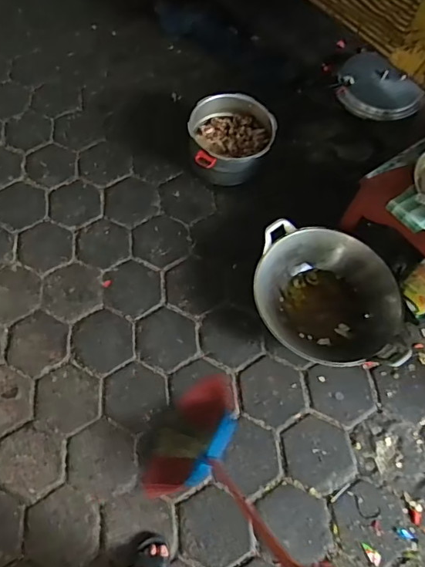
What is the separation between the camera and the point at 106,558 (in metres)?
1.160

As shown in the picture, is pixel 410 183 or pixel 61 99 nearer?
pixel 410 183

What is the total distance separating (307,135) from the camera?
5.996 feet

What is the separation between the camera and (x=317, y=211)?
6.131 ft

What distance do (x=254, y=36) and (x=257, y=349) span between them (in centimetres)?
130.4

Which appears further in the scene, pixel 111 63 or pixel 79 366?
pixel 111 63

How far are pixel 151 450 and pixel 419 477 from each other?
2.375 feet

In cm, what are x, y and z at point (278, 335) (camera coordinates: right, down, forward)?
(17.5, 15.0, 136.4)

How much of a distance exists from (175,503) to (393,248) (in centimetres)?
103.0

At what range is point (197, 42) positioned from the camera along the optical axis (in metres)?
2.061

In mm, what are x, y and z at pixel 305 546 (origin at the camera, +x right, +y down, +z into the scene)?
(226, 678, 1243)

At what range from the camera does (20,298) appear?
1415 millimetres

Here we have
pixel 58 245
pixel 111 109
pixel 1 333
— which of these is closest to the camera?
pixel 1 333

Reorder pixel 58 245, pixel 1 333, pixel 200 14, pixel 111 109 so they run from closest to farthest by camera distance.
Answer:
1. pixel 1 333
2. pixel 58 245
3. pixel 111 109
4. pixel 200 14

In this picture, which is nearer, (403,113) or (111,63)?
(403,113)

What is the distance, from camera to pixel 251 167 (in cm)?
157.9

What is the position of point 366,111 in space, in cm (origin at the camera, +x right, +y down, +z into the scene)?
(48.4, -56.1, 160.8)

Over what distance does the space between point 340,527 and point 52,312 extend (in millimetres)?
1007

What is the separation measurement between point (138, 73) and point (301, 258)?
1085mm

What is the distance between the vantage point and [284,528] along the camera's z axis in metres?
1.255

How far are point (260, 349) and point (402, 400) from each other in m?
0.420

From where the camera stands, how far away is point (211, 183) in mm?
1674

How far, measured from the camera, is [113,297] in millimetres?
1457
